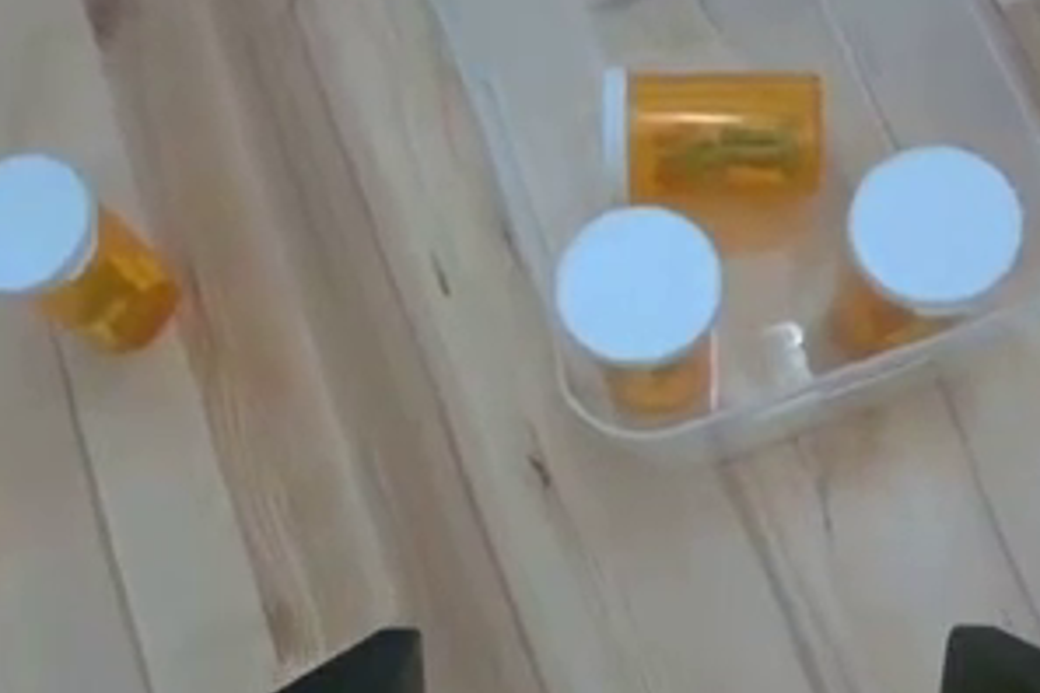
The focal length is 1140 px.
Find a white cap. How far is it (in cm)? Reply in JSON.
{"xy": [639, 264], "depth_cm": 30.9}
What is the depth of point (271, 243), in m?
0.404
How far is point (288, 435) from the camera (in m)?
0.387
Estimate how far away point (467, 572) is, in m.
0.369
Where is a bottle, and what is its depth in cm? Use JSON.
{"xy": [50, 246], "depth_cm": 34.0}
